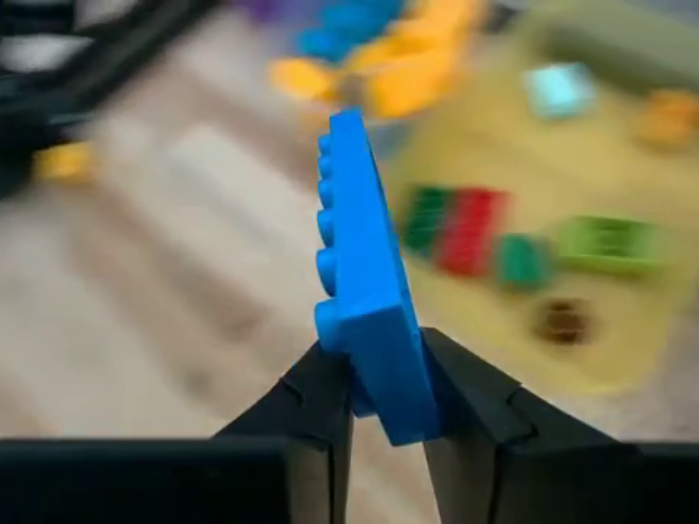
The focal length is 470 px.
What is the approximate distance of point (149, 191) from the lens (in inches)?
16.90

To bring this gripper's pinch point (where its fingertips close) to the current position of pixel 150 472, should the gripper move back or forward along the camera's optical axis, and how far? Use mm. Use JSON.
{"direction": "back", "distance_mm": 74}

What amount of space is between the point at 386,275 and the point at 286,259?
1.002 ft

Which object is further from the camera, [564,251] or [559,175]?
[559,175]

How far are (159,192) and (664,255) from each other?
0.41 metres

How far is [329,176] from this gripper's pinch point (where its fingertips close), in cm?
4.3

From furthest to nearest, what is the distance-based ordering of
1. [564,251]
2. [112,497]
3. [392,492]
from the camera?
[564,251] → [392,492] → [112,497]

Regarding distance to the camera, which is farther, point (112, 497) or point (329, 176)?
point (329, 176)

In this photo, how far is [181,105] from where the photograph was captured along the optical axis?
470 millimetres

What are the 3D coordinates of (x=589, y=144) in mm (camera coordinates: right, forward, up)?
(187, 371, 91)

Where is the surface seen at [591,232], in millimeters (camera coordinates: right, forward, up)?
(164, 321, 20)

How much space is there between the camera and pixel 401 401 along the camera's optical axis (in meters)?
0.08

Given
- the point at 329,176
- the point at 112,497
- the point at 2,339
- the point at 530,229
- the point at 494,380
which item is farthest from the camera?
the point at 2,339

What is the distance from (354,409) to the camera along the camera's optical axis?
8.5cm

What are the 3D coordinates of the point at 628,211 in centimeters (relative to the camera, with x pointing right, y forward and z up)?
(20.1, 34.3, 3.6)

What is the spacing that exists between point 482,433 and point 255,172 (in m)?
0.38

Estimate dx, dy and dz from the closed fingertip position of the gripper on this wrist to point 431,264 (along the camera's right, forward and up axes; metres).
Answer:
(0.050, 0.234, 0.018)

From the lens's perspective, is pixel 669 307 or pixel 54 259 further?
pixel 54 259

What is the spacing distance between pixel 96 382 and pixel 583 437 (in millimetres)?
380

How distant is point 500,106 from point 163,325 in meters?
0.33

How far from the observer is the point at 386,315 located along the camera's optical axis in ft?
0.23

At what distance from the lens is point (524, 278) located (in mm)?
319

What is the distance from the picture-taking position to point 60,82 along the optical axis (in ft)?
1.55

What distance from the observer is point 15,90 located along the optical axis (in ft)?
1.37

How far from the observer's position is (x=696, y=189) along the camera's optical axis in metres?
0.34

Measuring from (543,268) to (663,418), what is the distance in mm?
114

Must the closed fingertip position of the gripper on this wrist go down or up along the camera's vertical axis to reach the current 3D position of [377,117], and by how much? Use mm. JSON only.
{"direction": "up", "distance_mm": 119}
